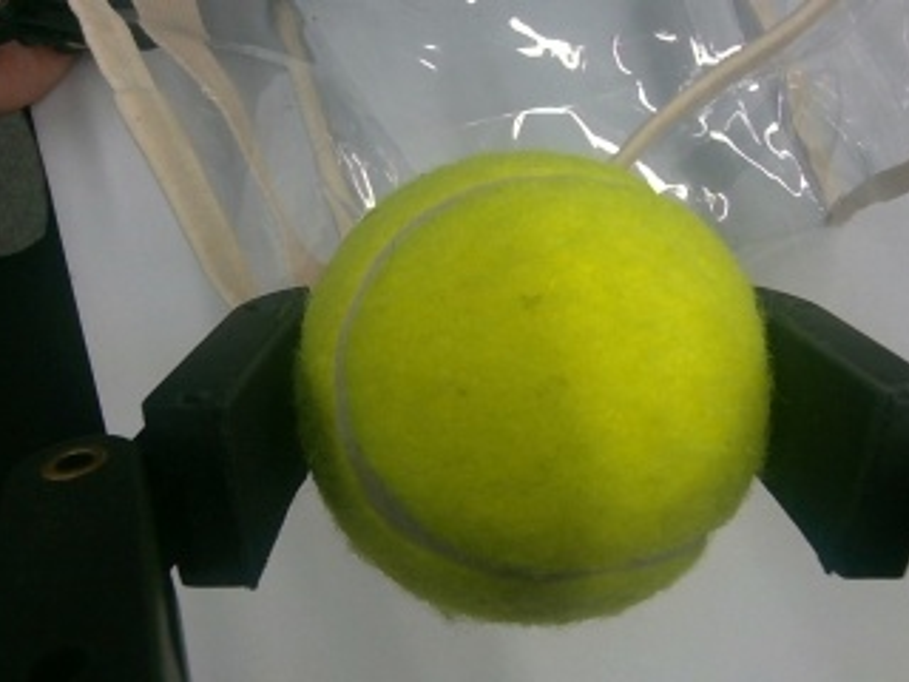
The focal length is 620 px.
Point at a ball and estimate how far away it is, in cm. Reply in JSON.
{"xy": [535, 387], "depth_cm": 7.3}
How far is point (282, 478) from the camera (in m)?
0.09
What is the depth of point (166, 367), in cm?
31.4
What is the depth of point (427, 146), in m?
0.33
